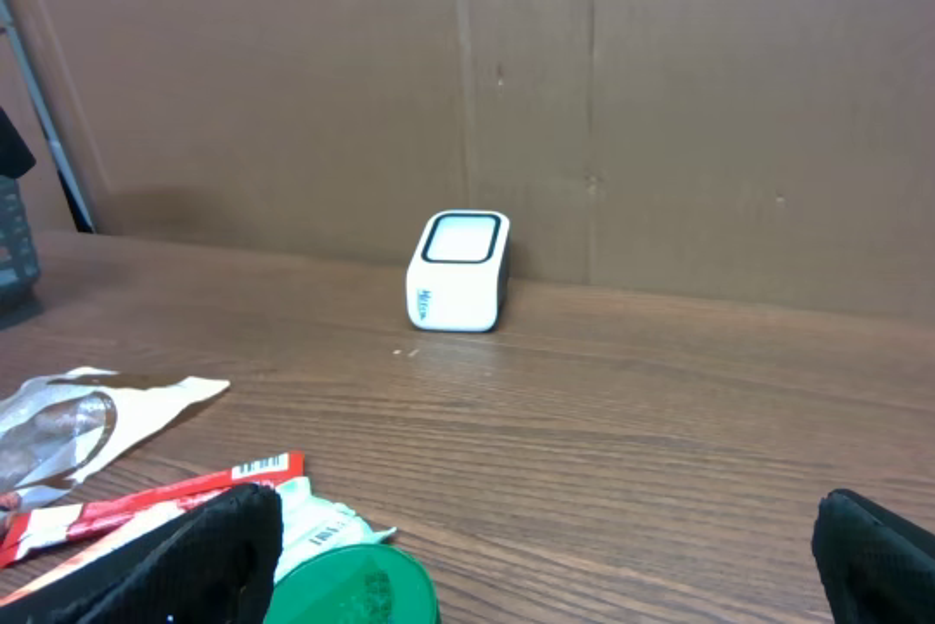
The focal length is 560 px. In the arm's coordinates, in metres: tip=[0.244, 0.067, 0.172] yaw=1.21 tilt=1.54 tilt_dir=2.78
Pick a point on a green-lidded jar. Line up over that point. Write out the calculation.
Green-lidded jar: at (364, 583)
Going straight down, the gripper lands: below the image
Error right in the image ≈ -0.068 m
Error up in the image ≈ 0.066 m
Image right, in the arm's axes = (cos(yaw), sin(yaw)) = (cos(1.21), sin(1.21)) = (0.353, 0.936)
Image up, in the arm's axes = (-sin(yaw), cos(yaw)) = (-0.936, 0.353)
Move = error right * image right + error up * image up = -0.068 * (0.353, 0.936) + 0.066 * (-0.936, 0.353) = (-0.086, -0.040) m
Goal = tip + move = (0.244, 0.067) + (-0.086, -0.040) = (0.158, 0.027) m
Length of the move = sqrt((-0.086)^2 + (-0.040)^2) = 0.095 m
Lined up before the move (within 0.02 m)? 0.095 >= 0.02, so no
